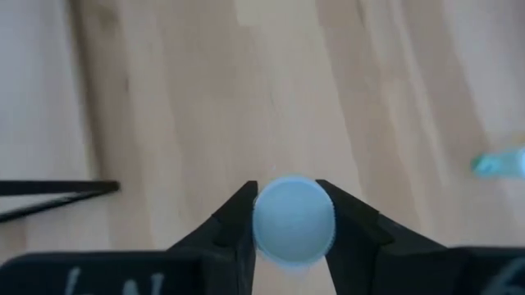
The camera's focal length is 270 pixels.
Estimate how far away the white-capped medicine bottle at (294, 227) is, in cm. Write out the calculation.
Real span ~ 2.8 cm
Edge pixels: (291, 176), (297, 268)
Span in the image = sqrt((297 - 291)**2 + (268 - 176)**2) = 92 px
Distance = focal length * real span / span in the image = 270 * 2.8 / 92 = 8.2 cm
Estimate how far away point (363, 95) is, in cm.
30.1
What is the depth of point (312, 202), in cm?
8.1
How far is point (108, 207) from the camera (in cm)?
30.2
